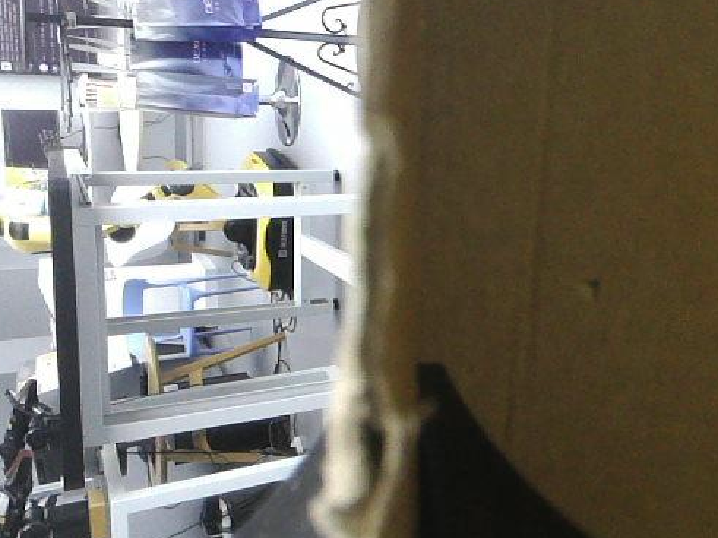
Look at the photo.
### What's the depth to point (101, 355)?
1.91 metres

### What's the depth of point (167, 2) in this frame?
2.26 metres

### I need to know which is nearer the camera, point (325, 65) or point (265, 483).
point (265, 483)

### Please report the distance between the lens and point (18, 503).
2.15 metres

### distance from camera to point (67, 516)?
2.17 metres

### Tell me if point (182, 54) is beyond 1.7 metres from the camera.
yes

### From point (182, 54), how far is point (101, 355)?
1.05 metres

